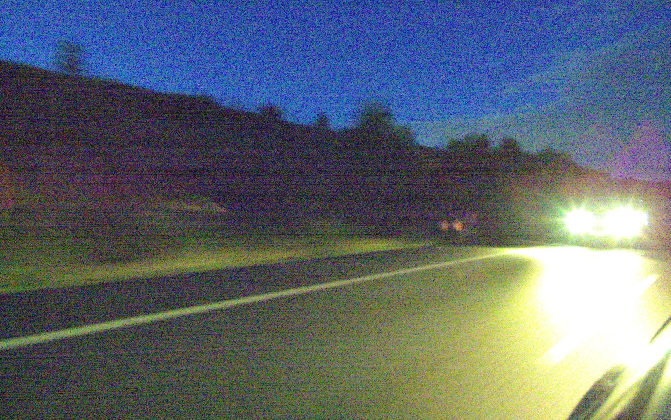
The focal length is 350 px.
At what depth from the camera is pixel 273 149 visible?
23771 mm

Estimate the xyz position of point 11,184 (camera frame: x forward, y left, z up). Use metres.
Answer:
(11.18, 10.30, 0.66)

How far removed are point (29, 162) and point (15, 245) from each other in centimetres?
528

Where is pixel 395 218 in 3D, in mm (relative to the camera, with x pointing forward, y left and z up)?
(20129, -3758, -728)

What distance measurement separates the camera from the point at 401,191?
986 inches

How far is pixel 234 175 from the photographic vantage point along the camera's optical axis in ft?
58.9

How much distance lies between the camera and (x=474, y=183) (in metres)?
32.3

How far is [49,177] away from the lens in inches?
486

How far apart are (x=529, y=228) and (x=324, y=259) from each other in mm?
19237

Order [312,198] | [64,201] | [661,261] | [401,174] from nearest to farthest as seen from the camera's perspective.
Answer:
[661,261]
[64,201]
[312,198]
[401,174]

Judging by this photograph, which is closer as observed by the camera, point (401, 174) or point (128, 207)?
point (128, 207)

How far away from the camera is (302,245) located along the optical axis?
1265 cm

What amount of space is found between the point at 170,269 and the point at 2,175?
24.7ft

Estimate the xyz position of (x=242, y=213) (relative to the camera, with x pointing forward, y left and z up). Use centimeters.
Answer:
(1491, 380, -30)

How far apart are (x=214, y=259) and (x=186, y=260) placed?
0.81m

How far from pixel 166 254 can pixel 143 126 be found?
13.2 metres

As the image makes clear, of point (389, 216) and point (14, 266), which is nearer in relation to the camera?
point (14, 266)

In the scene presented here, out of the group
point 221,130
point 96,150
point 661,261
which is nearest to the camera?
point 661,261

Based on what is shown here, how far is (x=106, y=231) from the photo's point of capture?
1094 cm

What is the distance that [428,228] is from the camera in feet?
66.4

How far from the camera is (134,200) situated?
13.1m

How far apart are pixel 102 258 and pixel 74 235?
1392 millimetres

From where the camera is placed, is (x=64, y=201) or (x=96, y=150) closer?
(x=64, y=201)
